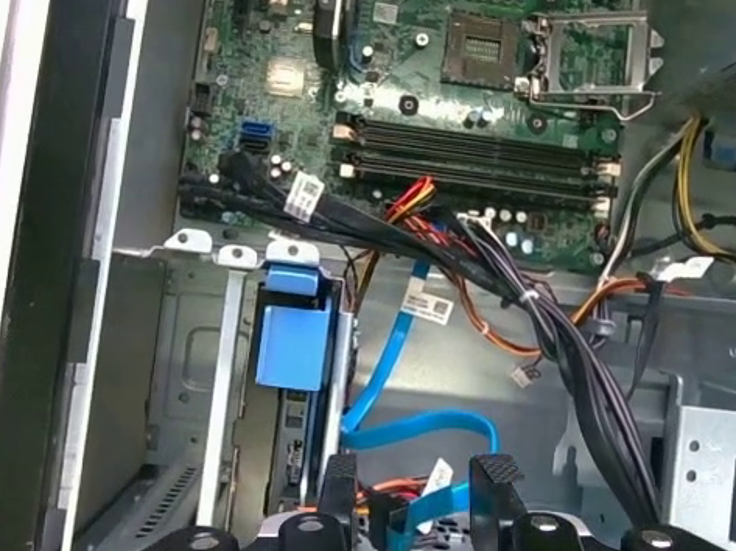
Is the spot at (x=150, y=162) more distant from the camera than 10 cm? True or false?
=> True
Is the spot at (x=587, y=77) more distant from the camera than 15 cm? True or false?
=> True
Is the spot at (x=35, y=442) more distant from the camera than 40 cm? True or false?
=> False
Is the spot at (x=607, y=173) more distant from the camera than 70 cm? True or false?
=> False
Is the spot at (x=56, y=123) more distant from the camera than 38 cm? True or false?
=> False
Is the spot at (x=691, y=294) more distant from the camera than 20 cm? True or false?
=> True
